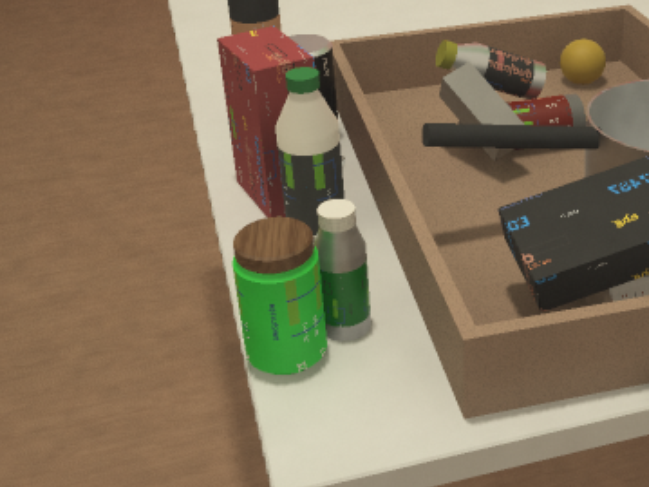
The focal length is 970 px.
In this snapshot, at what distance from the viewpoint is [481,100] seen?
1000 millimetres

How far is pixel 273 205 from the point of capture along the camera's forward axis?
975mm

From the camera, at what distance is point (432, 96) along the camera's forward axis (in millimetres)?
1201

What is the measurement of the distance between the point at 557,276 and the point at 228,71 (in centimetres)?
40.5

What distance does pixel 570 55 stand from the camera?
1.17 m

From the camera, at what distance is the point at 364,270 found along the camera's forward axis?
79.3 centimetres

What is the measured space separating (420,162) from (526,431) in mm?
419

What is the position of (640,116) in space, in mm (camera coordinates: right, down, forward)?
(332, -133, 995)

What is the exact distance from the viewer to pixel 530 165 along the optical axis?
1.04 meters

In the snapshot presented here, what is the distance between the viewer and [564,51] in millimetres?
1181

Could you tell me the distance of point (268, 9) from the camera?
3.751ft

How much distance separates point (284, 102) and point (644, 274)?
371mm

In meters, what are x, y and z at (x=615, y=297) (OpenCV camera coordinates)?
(0.235, 0.044, 0.773)

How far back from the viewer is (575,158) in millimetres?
1042

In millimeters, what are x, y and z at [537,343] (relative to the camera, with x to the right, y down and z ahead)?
(155, 72, 703)
